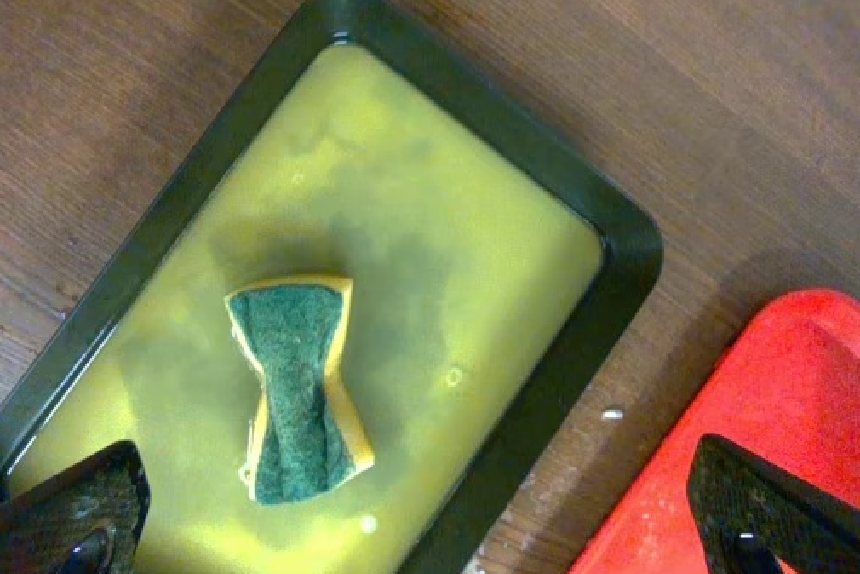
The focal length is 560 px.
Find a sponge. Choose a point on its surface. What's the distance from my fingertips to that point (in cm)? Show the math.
Where the fingertips would meet: pixel (416, 469), depth ~ 9.5 cm
Sponge: pixel (309, 450), depth ~ 23.1 cm
Forward = object depth - fingertip depth = 23.1 - 9.5 = 13.6 cm
Right of the fingertips ~ -4.6 cm
Down from the fingertips ~ 4.0 cm
Distance = sqrt(forward**2 + right**2 + down**2) = sqrt(13.6**2 + (-4.6)**2 + 4.0**2) = 14.9 cm
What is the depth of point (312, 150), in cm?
25.5
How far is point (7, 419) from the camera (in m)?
0.210
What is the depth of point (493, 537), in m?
0.279
